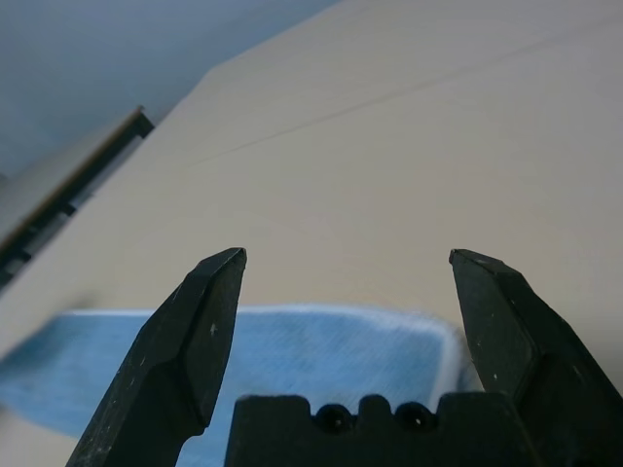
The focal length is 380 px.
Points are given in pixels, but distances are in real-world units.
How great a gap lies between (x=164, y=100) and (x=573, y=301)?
1781 mm

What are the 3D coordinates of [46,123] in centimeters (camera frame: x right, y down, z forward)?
(-129.9, -54.4, 191.4)

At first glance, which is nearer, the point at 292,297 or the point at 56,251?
the point at 292,297

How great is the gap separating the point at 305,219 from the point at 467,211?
0.144 metres

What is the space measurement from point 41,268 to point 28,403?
13.92 inches

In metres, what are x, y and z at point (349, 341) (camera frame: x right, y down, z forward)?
(0.027, 0.066, 0.234)

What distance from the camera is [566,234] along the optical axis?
0.218 meters

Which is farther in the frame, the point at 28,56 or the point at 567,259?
the point at 28,56

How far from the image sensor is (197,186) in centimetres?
55.2

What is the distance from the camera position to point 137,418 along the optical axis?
0.067 meters

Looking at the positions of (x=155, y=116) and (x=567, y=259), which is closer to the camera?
(x=567, y=259)

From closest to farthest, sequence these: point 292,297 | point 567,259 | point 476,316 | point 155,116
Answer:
point 476,316 → point 567,259 → point 292,297 → point 155,116

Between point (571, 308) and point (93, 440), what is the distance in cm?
20.8

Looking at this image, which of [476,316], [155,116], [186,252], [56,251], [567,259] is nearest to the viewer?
[476,316]

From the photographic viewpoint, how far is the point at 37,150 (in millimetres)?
2016

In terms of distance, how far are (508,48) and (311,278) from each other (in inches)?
12.91

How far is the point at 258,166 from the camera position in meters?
0.496

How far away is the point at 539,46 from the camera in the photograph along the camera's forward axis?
37.5cm

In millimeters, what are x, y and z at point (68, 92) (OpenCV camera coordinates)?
(-1085, -635, 1750)

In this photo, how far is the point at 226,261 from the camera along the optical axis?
0.109 m

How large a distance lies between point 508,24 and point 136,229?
21.26 inches

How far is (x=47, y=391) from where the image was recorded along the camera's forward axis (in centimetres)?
34.7

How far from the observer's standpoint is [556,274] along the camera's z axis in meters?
0.203
